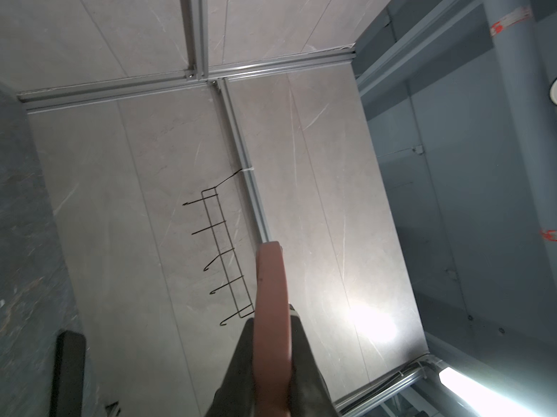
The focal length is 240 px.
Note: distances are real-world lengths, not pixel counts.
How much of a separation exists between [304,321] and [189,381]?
0.36 m

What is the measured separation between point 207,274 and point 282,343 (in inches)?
26.18

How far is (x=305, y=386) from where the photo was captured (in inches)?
2.59

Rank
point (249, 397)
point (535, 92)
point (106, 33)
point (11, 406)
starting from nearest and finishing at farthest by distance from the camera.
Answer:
1. point (249, 397)
2. point (11, 406)
3. point (106, 33)
4. point (535, 92)

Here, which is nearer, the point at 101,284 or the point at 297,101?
the point at 101,284

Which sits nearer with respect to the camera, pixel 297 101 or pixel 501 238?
pixel 297 101

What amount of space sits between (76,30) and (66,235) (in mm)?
443

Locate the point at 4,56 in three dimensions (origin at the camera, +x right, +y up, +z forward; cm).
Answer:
(-52.6, 27.3, 43.8)

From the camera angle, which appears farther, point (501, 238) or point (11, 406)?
point (501, 238)

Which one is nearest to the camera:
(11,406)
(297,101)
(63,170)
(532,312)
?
(11,406)

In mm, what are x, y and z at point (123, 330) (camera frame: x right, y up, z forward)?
(-406, -297, 633)

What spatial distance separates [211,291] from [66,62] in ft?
2.02

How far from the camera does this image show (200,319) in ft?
2.25

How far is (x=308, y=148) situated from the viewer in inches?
31.13

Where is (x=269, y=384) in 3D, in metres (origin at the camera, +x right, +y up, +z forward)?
(-0.003, -0.046, 0.070)

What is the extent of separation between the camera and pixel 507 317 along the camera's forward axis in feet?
8.63

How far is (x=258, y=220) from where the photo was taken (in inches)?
27.90

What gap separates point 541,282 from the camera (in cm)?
227.1

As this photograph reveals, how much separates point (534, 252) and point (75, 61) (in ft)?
10.97

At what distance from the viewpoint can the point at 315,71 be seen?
0.80m

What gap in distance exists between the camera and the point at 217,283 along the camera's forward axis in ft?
2.30

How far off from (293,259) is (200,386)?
16.33 inches

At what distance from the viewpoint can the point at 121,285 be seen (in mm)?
635
